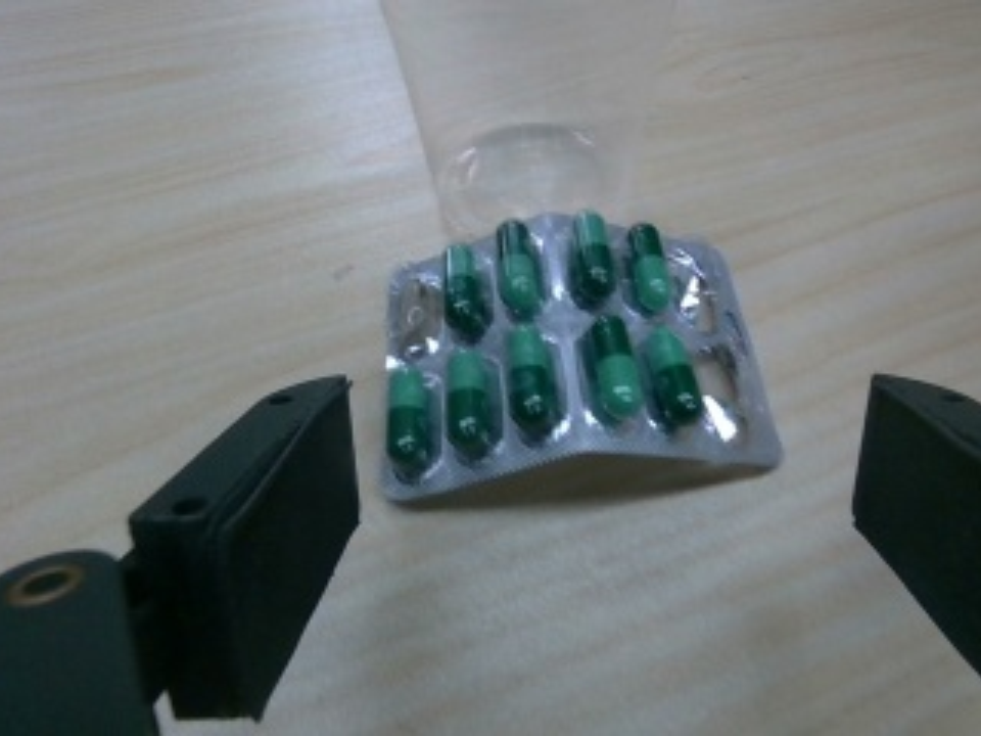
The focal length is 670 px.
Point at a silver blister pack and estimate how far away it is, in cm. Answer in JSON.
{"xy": [614, 317], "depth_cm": 12.4}
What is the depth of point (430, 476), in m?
0.123
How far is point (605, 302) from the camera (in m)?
0.132
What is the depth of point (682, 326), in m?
0.139
